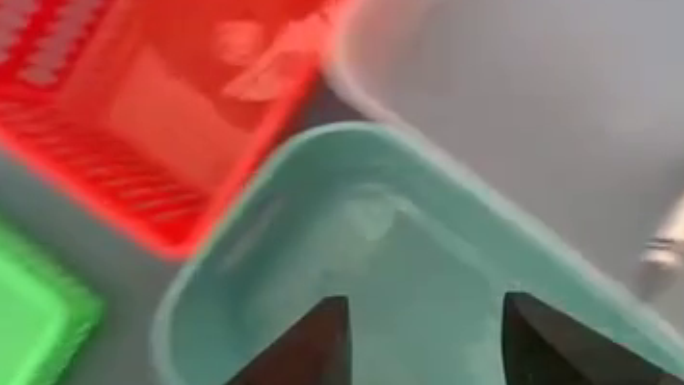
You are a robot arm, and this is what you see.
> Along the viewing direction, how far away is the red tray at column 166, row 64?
253 millimeters.
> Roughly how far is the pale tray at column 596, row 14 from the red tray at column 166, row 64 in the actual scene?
166 millimeters.
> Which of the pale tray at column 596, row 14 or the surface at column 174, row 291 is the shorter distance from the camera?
The surface at column 174, row 291.
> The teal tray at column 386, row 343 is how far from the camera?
236 millimeters.
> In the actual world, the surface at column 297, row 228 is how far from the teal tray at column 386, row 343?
55 millimeters.
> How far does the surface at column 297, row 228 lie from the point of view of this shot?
239 millimeters.
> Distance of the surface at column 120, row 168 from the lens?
223 millimeters.
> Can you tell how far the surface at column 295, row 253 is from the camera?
242 millimeters.
